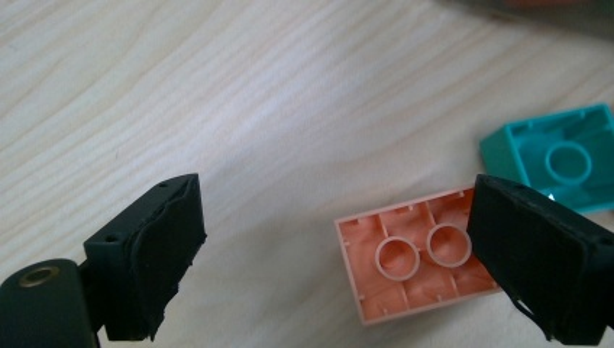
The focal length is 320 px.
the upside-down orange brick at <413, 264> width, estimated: 4 centimeters
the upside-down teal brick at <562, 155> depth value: 10 centimeters
